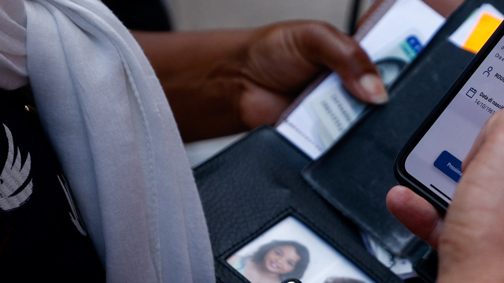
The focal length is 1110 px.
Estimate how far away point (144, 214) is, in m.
0.467
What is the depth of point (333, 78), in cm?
56.3
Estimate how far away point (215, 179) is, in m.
0.529
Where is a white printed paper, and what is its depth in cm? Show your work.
Location: (388, 61)
Edge pixels: (294, 145), (428, 6)
Size in the image = √((428 - 294)² + (145 - 6)²) = 193 px
Physical size ≈ 9.8 cm
Depth = focal length × physical size / size in the image = 1110 × 9.8 / 193 = 56.4 cm
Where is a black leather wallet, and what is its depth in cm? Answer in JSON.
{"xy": [332, 221], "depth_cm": 51.9}
